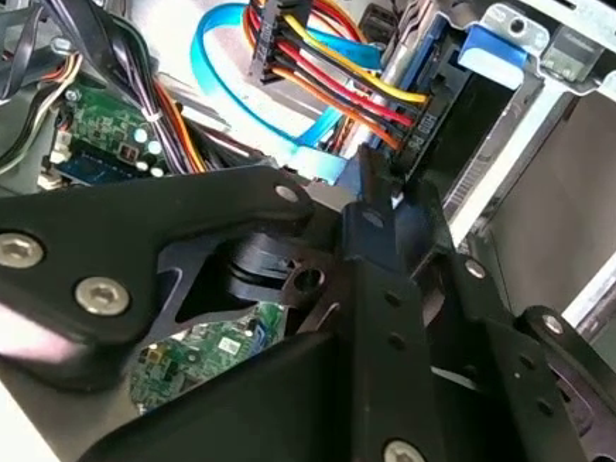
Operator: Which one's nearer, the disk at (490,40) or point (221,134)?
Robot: the disk at (490,40)
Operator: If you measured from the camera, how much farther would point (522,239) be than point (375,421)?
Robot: around 7.9 inches
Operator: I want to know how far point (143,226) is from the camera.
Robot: around 3.4 inches
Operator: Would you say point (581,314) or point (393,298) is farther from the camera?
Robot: point (581,314)
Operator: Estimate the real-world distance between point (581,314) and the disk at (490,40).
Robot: around 3.3 inches
